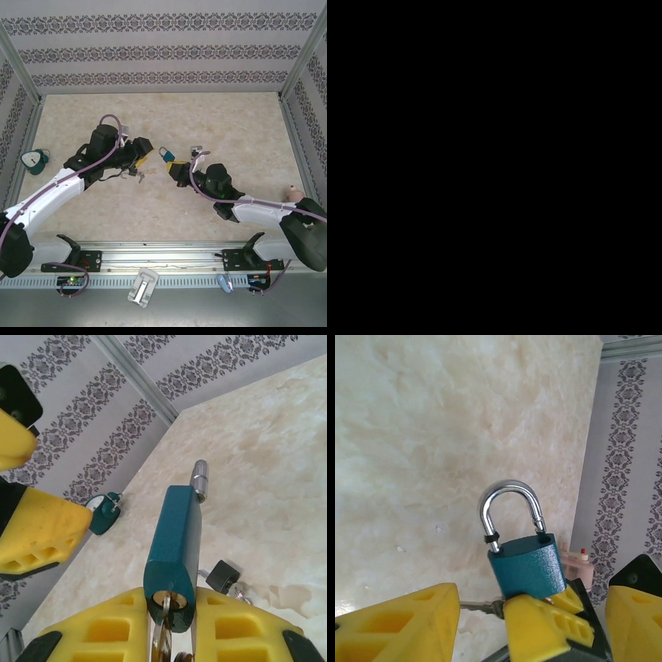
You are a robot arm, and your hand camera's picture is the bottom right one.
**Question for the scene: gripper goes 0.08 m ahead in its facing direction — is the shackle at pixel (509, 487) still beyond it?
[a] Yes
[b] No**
[b] No

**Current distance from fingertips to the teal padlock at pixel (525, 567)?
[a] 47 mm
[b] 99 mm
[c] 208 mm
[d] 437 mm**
[a] 47 mm

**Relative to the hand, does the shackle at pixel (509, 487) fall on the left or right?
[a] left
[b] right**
[a] left

